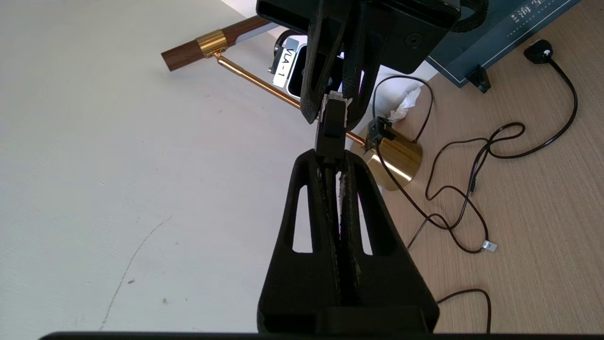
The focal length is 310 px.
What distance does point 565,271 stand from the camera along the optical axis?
12.50 inches

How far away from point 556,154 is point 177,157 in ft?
1.76

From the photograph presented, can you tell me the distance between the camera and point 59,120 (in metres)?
0.45

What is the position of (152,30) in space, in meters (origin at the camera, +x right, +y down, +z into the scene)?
(-0.297, -0.287, 0.611)

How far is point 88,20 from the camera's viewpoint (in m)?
0.55

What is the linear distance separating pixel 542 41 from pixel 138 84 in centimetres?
65.4

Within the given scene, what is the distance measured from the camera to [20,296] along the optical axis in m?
0.33

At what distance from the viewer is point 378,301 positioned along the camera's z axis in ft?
0.23

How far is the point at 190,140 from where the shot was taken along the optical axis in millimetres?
530

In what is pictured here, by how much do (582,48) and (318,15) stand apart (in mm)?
470

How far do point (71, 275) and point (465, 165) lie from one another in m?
0.58

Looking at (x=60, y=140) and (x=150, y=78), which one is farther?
(x=150, y=78)

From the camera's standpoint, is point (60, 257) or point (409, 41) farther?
point (60, 257)

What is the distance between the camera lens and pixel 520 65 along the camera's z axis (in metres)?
0.51

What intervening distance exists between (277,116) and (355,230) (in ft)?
1.93

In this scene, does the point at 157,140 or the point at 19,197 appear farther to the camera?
the point at 157,140

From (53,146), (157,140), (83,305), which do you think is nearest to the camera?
(83,305)

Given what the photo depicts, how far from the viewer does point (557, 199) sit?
356mm

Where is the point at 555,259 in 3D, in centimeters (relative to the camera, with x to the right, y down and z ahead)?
(27.4, 9.2, 33.0)

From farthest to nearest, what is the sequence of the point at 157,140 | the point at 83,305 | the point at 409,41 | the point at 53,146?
the point at 157,140 → the point at 53,146 → the point at 83,305 → the point at 409,41

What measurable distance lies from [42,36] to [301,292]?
2.121 feet

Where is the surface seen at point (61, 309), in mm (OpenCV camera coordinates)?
(-269, 151, 343)

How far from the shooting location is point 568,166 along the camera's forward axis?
36.5 centimetres
